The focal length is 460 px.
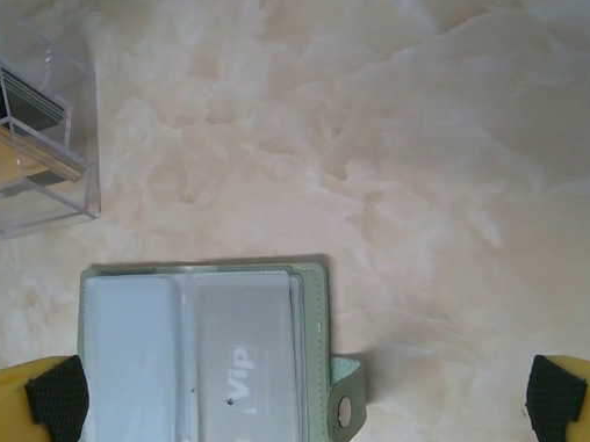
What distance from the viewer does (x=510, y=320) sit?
0.169 meters

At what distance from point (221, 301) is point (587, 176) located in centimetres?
16.4

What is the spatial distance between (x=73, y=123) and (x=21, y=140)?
0.049 m

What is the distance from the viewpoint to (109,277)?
26.1 cm

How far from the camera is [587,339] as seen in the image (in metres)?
0.157

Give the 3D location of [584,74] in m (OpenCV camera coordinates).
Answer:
(0.106, -0.053, 0.161)

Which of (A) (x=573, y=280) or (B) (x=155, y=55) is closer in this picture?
(A) (x=573, y=280)

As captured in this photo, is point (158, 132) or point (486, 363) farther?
point (158, 132)

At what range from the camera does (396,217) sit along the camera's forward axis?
0.191 meters

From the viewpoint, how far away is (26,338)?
0.990ft

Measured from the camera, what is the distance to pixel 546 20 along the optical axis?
0.168 meters

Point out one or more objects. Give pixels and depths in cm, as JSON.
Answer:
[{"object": "table", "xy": [457, 98], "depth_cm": 18.2}, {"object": "pale card", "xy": [242, 370], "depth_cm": 21.6}]

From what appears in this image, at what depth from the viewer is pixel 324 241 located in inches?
8.11

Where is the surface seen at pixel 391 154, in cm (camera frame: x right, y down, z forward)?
(4.1, -2.8, 19.3)

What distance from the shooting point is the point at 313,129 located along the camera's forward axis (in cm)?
21.2

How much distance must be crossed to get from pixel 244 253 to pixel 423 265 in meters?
0.087

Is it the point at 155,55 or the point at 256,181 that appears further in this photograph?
the point at 155,55

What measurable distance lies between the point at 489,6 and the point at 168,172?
17.5 cm
